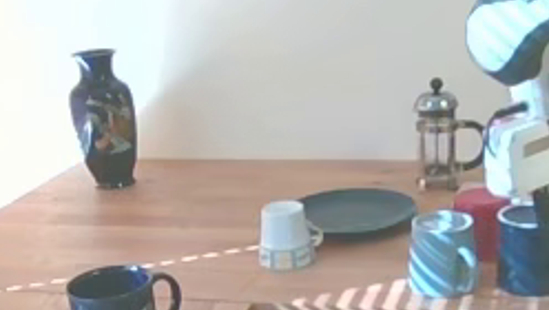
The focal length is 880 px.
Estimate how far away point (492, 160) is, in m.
0.957
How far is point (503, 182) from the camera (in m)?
0.952
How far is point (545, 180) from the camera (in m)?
0.979
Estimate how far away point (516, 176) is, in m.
0.953
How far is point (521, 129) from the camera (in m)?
0.950
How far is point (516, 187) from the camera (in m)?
0.955
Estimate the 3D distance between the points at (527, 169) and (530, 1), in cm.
22.4
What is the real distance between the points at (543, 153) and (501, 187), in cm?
6.5
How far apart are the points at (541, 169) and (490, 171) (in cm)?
5.9
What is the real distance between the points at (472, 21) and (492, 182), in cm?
18.9
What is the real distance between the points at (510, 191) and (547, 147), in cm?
7.3
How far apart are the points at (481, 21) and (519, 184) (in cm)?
19.7
